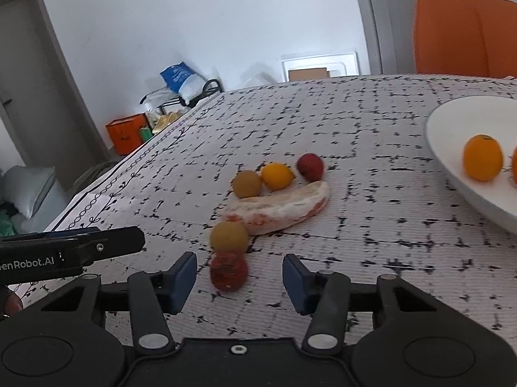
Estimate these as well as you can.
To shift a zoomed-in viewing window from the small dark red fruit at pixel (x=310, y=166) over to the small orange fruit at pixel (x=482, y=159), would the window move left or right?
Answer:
Right
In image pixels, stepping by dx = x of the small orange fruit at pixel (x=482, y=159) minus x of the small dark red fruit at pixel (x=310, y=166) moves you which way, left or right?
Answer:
Right
